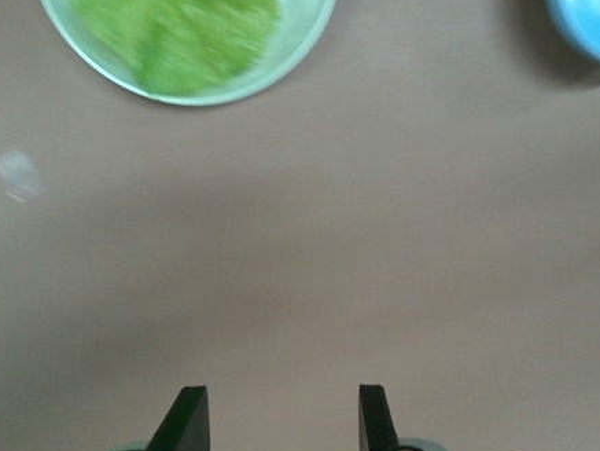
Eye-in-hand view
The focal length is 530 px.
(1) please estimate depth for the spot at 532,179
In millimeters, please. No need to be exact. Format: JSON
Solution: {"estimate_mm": 407}
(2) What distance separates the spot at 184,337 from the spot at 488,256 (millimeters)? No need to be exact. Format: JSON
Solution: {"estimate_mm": 248}
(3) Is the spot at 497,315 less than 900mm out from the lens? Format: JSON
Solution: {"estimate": true}
